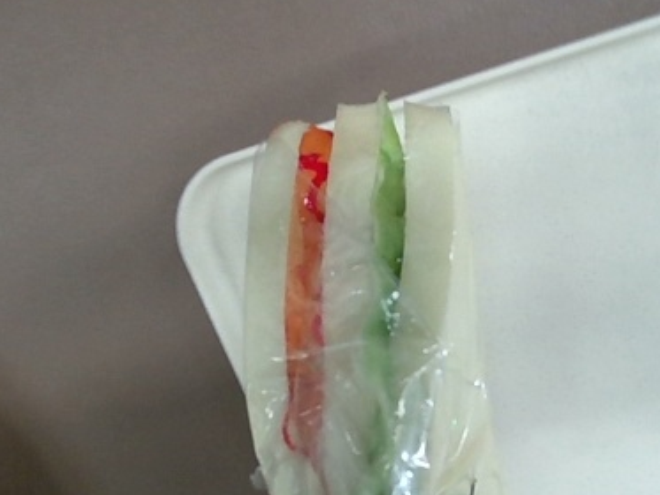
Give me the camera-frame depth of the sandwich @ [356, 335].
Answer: 12.5 centimetres.
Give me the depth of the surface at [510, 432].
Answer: 29.8 centimetres.
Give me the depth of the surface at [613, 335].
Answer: 27.7 centimetres.
